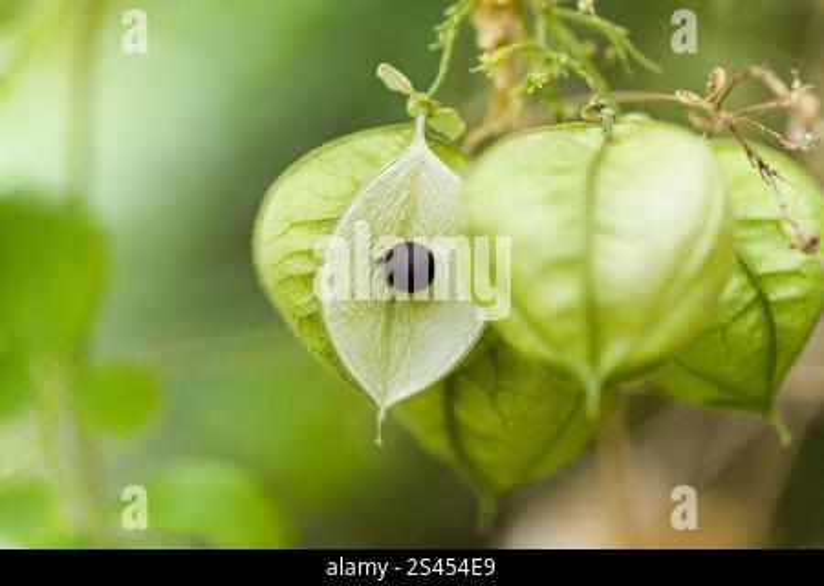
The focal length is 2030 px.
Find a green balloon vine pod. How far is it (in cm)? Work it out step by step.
Pixel: (607, 246)
Opposite edges: (563, 129), (650, 367)
Span in pixels = √((650 - 563)² + (367 - 129)²) = 253 px
Actual span ≈ 2.3 cm
Depth = focal length × actual span / span in pixels = 2030 × 2.3 / 253 = 18.5 cm
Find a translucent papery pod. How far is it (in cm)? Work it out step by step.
Pixel: (401, 279)
Opposite edges: (379, 422), (420, 118)
Span in pixels = √((420 - 379)² + (422 - 118)²) = 307 px
Actual span ≈ 3.0 cm
Depth = focal length × actual span / span in pixels = 2030 × 3.0 / 307 = 19.8 cm
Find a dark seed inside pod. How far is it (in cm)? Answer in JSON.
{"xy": [409, 268], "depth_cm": 20.0}
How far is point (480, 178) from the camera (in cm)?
18.4
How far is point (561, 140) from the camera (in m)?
0.196
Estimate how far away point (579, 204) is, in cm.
18.5
